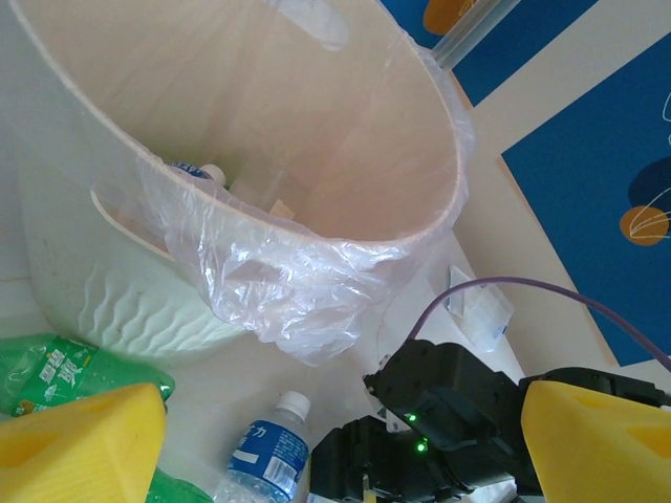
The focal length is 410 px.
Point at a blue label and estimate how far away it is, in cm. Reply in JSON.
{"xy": [271, 453], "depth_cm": 35.7}
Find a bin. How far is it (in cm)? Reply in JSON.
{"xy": [310, 91], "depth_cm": 37.0}
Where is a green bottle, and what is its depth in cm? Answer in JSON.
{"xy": [169, 486], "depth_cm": 30.8}
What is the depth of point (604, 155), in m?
0.652
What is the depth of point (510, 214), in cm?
77.2
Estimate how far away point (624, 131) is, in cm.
63.0
